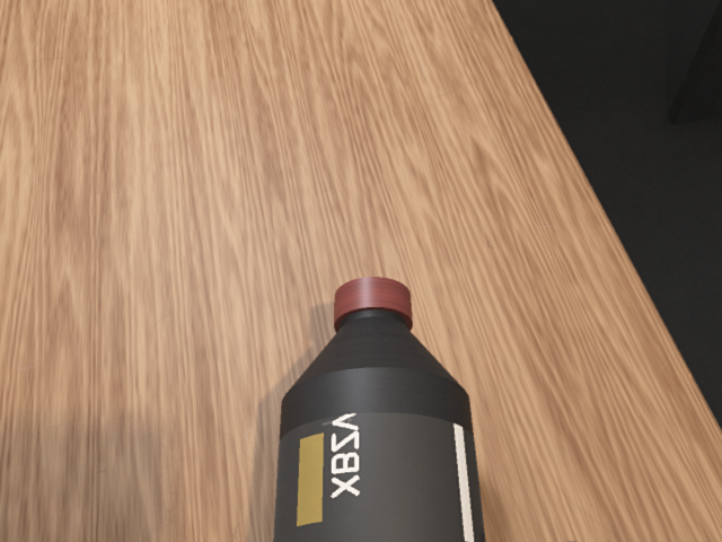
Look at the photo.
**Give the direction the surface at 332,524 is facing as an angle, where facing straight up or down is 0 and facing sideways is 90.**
20°

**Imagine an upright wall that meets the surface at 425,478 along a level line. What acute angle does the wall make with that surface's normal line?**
25°

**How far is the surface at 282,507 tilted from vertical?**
28°

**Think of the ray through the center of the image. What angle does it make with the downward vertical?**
33°

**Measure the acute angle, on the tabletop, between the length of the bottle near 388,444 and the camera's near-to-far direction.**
3°

